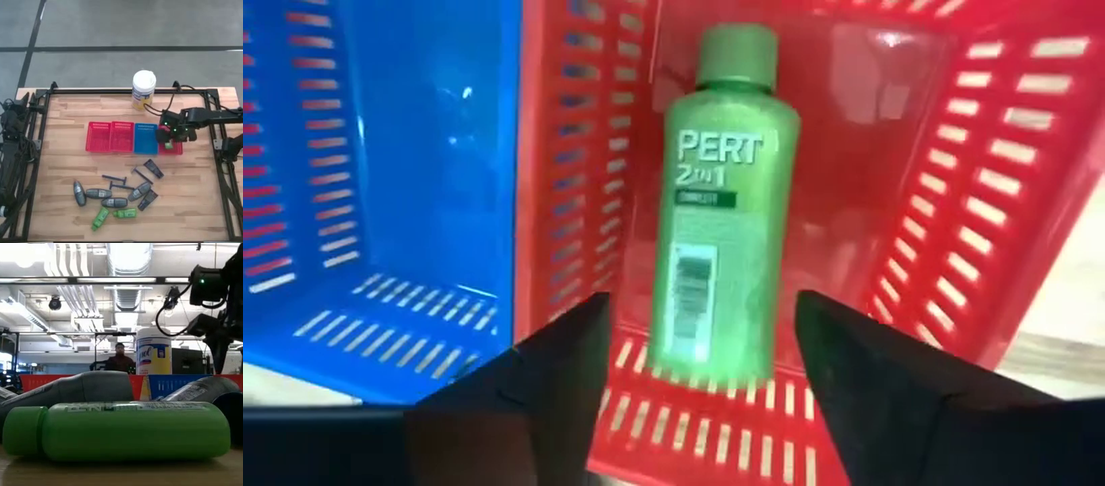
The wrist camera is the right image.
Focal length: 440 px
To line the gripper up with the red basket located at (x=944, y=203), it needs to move 6 cm right.
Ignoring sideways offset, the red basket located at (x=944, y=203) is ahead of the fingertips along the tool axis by 2 cm.
